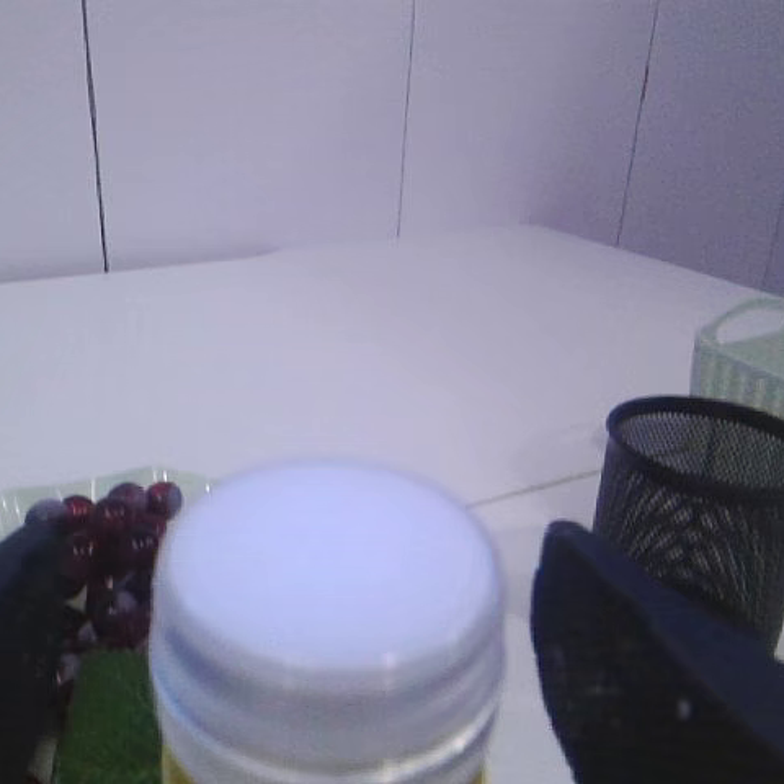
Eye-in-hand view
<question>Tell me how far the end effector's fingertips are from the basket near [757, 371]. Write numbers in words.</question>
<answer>Thirty-seven centimetres</answer>
